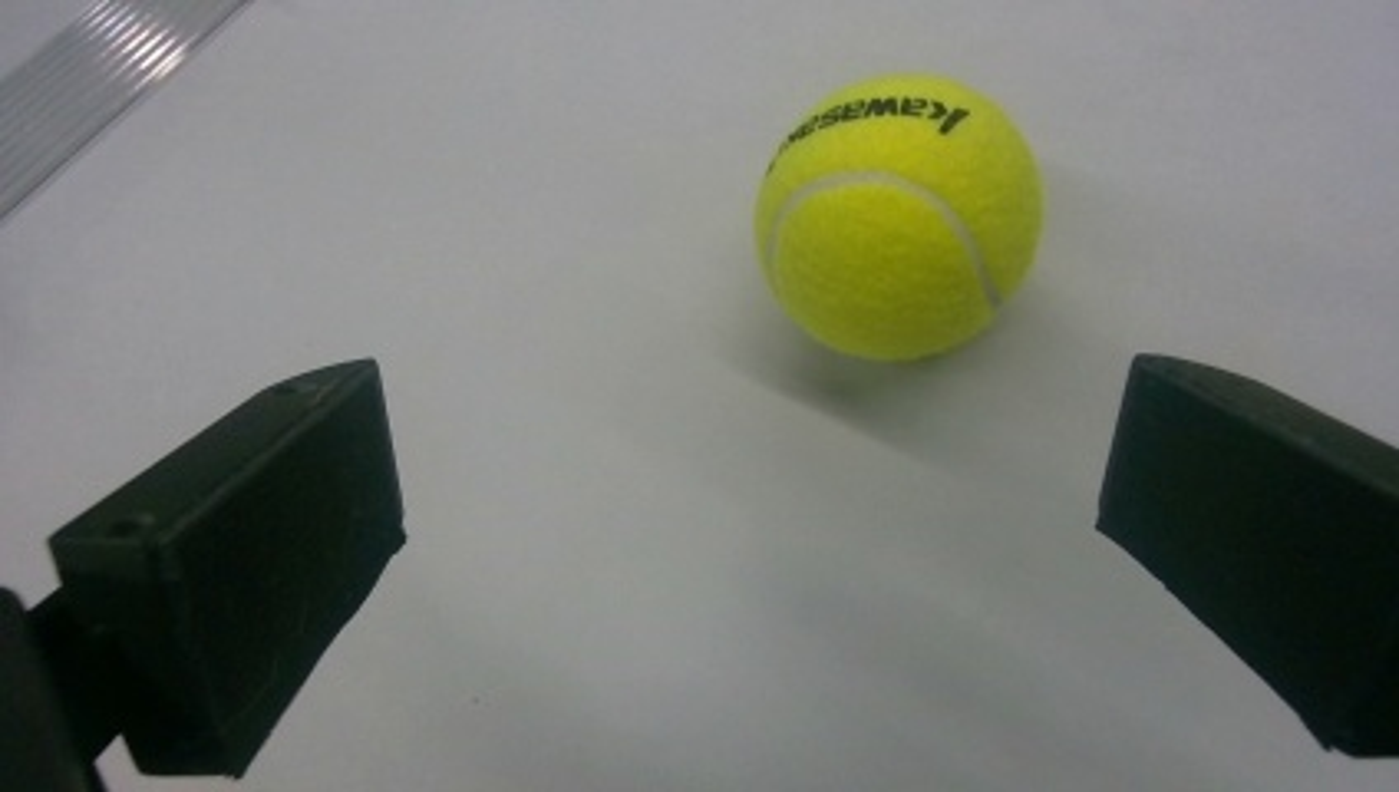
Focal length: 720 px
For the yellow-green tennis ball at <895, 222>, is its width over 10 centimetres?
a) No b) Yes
a) No
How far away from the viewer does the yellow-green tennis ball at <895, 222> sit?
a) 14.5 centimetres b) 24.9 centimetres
a) 14.5 centimetres
